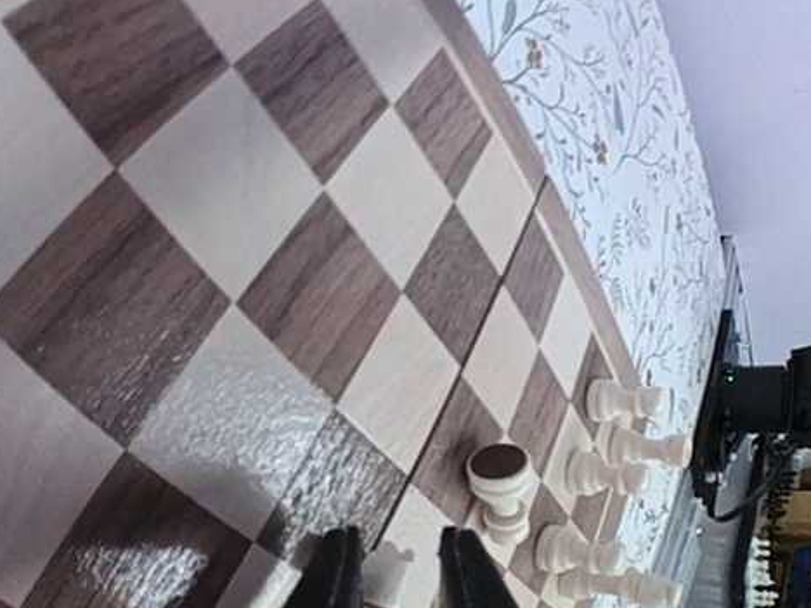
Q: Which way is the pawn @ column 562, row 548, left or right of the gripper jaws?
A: right
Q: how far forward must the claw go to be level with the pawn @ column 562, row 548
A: 45 mm
